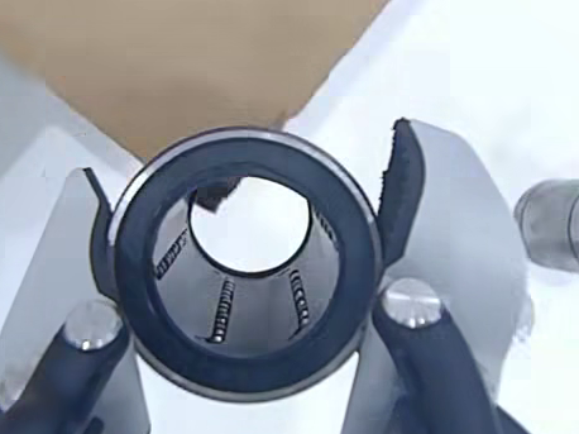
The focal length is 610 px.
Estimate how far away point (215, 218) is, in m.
0.339
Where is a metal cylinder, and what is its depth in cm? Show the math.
Location: (135, 282)
Opposite edges: (247, 128), (247, 401)
Span in the image = 401 - 128 = 273 px
True span: about 4.7 cm
Distance from the camera = focal length * true span / span in the image = 610 * 4.7 / 273 = 10.5 cm
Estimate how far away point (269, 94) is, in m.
0.189
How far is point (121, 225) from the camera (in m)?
0.103
